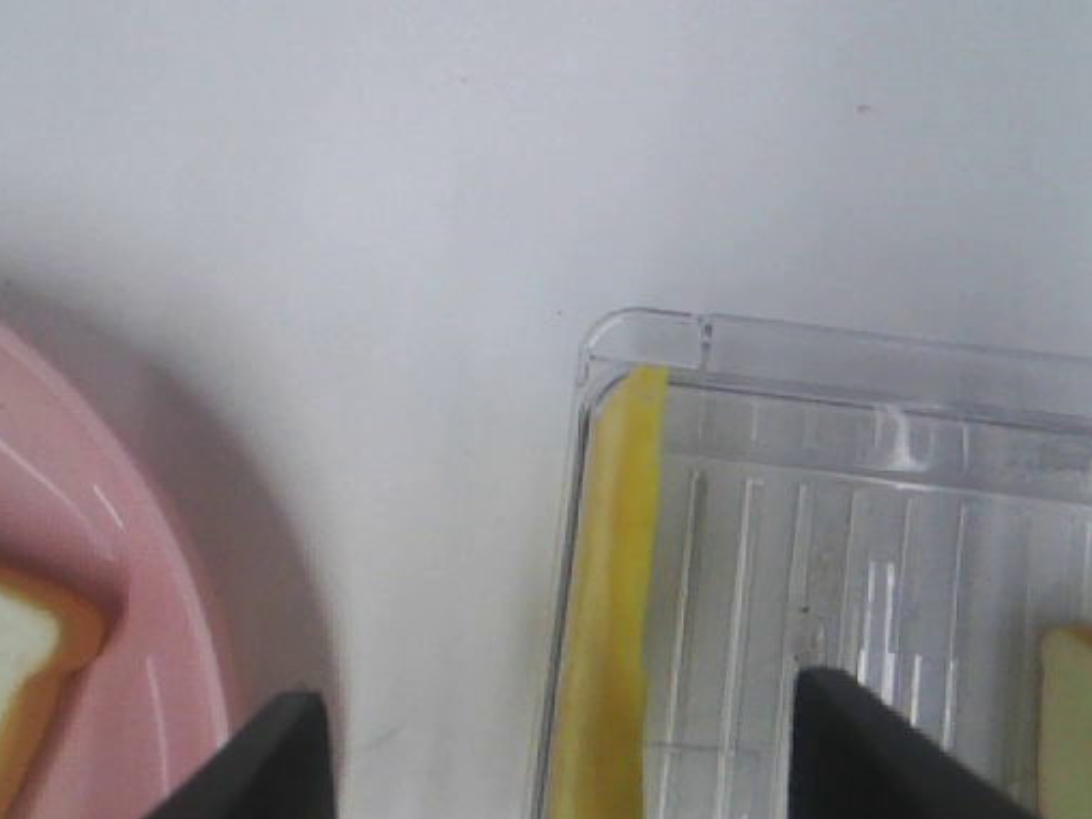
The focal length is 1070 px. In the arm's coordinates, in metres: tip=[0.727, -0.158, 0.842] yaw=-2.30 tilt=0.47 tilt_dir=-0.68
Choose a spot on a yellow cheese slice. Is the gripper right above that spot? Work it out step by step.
Yellow cheese slice: pixel (607, 710)
Spot straight below the gripper: (546, 721)
Offset right in the image ≈ 0.008 m
Offset up in the image ≈ 0.003 m
Image right, in the arm's axes = (cos(yaw), sin(yaw)) = (cos(-2.30), sin(-2.30)) = (-0.666, -0.746)
Image up, in the arm's axes = (-sin(yaw), cos(yaw)) = (0.746, -0.666)
Move = offset right × image right + offset up × image up = 0.008 × (-0.666, -0.746) + 0.003 × (0.746, -0.666) = (-0.003, -0.008) m
New position = tip + move = (0.727, -0.158) + (-0.003, -0.008) = (0.724, -0.166) m
Distance to move = √((-0.003)² + (-0.008)²) = 0.009 m
Lined up (within 0.02 m)? 0.009 < 0.02, so yes
